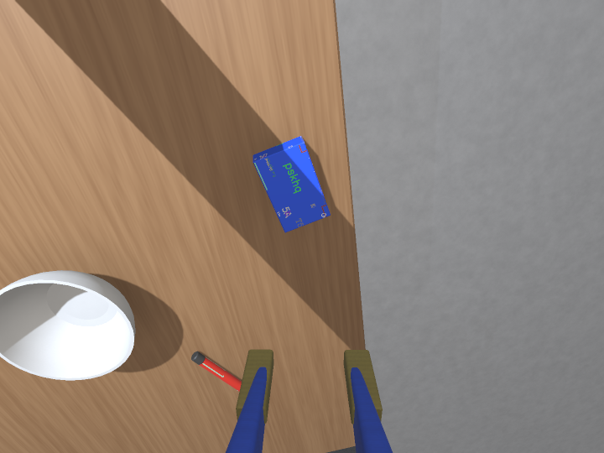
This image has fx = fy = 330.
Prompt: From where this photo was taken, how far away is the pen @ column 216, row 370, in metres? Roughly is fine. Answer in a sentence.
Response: The pen @ column 216, row 370 sits 0.38 metres from the camera.

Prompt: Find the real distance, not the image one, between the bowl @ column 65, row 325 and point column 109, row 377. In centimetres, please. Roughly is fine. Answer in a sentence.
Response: Measured point to point, the bowl @ column 65, row 325 and point column 109, row 377 are 9 centimetres apart.

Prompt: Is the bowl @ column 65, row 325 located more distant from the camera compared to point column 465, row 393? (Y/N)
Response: N

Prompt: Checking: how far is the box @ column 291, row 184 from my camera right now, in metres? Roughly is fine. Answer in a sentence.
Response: Along the camera's viewing axis, the box @ column 291, row 184 is 0.27 metres out.

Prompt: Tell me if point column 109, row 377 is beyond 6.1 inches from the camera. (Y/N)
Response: Y

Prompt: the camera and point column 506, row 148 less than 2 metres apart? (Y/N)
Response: Y

